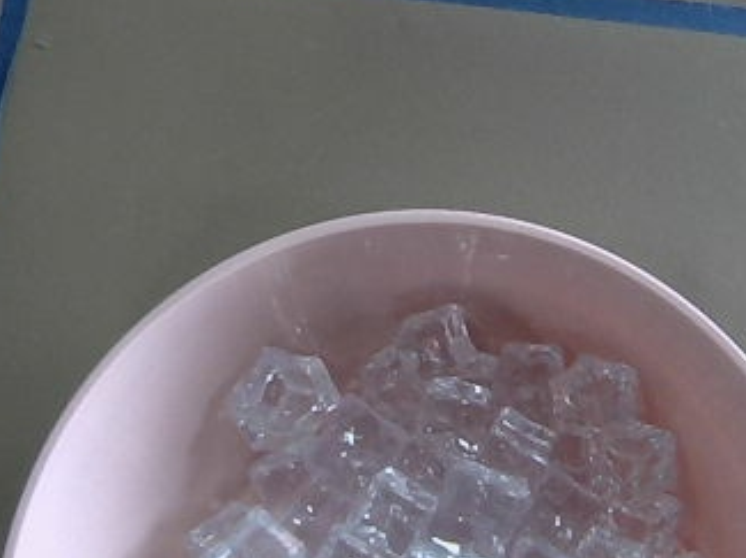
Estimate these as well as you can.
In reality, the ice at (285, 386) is 3.1 centimetres wide.
